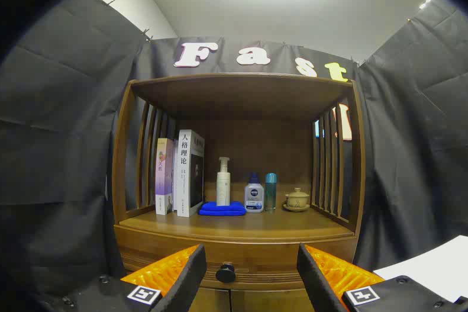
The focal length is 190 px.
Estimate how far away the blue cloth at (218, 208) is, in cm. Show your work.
True size ~ 12.9 cm
Edge pixels: (200, 208), (244, 208)
Apparent size = 244 - 200 = 44 px
Depth = focal length * true size / apparent size = 190 * 12.9 / 44 = 55.7 cm
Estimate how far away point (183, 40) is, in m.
1.057
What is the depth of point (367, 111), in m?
1.220
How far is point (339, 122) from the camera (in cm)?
48.1
